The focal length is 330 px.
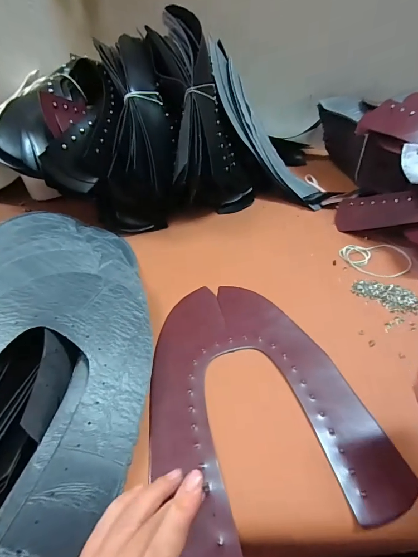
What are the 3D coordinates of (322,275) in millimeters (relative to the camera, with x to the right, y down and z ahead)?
(156, -3, 446)

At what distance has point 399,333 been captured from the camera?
14.86 inches

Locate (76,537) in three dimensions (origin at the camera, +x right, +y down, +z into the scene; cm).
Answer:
(-9.4, 18.4, 23.0)

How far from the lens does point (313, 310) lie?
15.80 inches

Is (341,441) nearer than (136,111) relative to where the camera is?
Yes

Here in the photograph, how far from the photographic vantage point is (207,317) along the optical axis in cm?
38.5

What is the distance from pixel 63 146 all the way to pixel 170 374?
0.312 m

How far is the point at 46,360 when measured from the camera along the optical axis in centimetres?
27.1

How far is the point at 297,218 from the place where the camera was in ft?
1.775

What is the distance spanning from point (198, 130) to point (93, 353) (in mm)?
322

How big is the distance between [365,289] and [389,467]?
0.215 meters

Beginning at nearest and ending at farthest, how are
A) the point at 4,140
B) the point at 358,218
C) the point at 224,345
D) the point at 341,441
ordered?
the point at 341,441, the point at 224,345, the point at 4,140, the point at 358,218

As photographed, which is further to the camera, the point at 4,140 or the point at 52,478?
the point at 4,140

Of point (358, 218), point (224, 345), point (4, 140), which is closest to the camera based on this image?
point (224, 345)

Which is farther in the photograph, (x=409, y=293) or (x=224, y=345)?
(x=409, y=293)

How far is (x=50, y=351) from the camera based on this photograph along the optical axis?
281 mm

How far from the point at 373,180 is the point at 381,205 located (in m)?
0.093

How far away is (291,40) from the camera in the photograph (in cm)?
57.1

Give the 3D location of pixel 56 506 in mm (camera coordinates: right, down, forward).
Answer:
(-110, 163, 233)

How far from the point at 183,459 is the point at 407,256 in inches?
16.19

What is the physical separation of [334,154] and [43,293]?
0.612m

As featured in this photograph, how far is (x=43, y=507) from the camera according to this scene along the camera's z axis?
0.754ft

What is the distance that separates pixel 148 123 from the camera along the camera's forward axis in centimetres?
44.4
